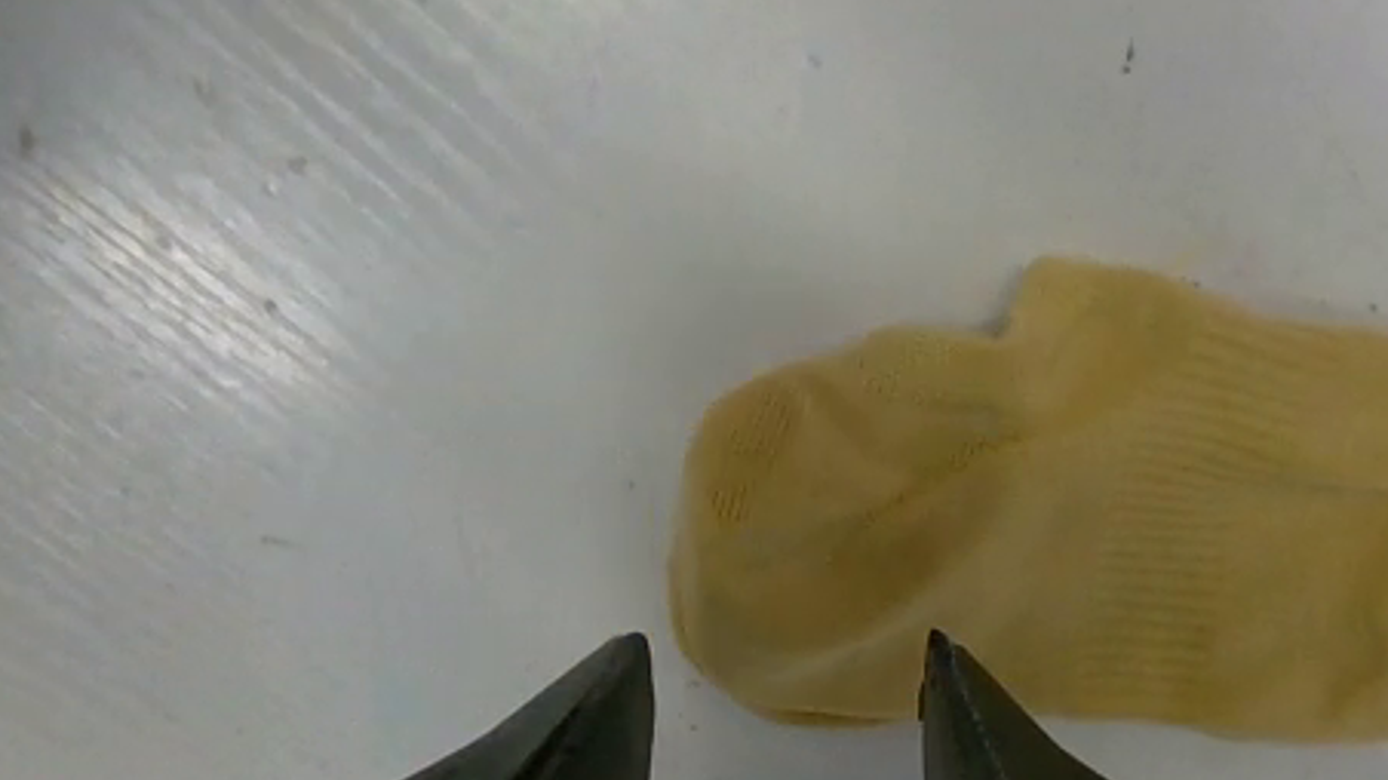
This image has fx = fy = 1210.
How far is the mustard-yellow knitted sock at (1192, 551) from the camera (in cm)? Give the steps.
Physical span ≈ 7.0 cm
Endpoints: (1186, 722), (1203, 296)
Span in the image = sqrt((1203 - 1186)^2 + (722 - 296)^2) = 426 px
Depth = focal length * physical span / span in the image = 1210 * 7.0 / 426 = 19.9 cm
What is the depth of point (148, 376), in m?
0.169
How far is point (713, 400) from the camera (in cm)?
18.3
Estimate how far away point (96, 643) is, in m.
0.178
